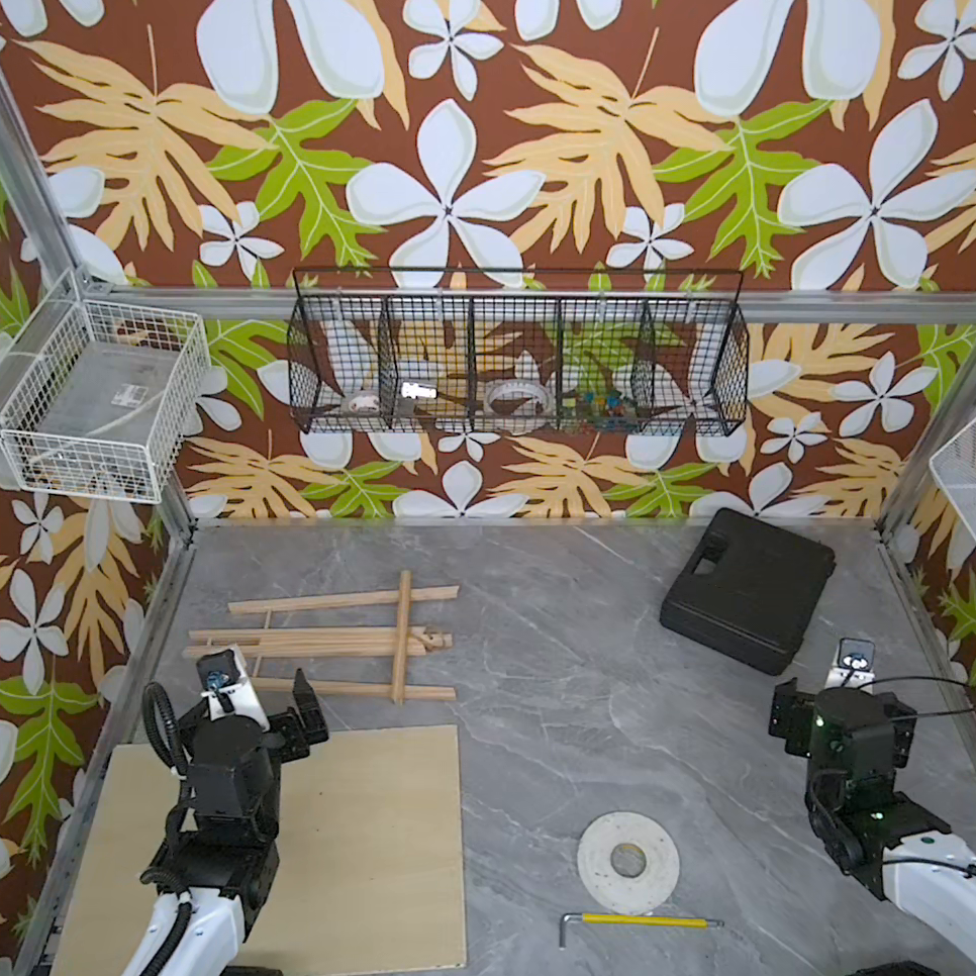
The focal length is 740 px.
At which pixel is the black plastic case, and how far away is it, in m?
(751, 580), 1.107 m
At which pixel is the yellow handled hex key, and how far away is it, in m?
(580, 917), 0.838 m
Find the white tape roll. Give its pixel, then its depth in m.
(615, 892), 0.854 m
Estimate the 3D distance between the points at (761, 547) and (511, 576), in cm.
38.7
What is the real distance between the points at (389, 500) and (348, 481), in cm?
7.6
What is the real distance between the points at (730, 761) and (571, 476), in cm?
50.8
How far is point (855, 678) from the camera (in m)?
0.741
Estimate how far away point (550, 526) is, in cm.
126.5
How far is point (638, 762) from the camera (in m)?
0.966
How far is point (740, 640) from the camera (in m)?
1.017
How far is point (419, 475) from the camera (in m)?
1.201
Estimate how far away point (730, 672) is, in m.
1.061
